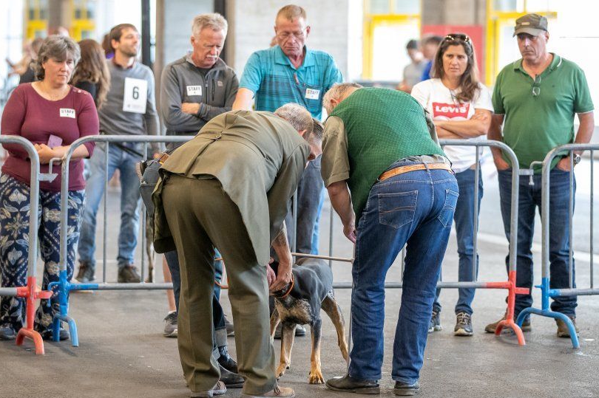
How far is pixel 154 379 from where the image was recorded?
1195 centimetres

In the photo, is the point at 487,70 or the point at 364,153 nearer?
the point at 364,153

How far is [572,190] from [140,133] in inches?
190

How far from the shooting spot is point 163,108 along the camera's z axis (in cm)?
1567

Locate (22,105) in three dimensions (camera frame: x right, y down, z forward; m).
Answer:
(-1.69, -0.57, 13.67)

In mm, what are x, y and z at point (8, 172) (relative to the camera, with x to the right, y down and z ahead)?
(-1772, -162, 13674)

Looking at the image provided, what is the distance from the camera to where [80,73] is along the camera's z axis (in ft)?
54.2

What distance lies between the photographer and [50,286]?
13.9m

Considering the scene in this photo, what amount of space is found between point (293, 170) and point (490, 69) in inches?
1806

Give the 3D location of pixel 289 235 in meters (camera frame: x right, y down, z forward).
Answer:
(-0.06, 0.23, 14.57)

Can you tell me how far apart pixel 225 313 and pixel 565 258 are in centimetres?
250

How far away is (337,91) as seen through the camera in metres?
11.5

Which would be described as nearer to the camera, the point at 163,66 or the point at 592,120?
the point at 592,120

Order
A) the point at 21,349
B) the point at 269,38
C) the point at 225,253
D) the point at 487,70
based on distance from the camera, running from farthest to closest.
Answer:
the point at 487,70
the point at 269,38
the point at 21,349
the point at 225,253

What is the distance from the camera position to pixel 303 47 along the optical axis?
592 inches

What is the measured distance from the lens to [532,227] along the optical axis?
15.0 meters

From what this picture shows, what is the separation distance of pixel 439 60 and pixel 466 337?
1.83 metres

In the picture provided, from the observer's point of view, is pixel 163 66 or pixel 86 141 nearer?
pixel 86 141

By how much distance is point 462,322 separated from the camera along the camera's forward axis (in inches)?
574

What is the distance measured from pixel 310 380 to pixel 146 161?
145 centimetres

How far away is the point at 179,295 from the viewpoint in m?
11.4

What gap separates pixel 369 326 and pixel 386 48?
52.0 m

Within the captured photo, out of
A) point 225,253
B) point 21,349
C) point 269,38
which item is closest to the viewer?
point 225,253
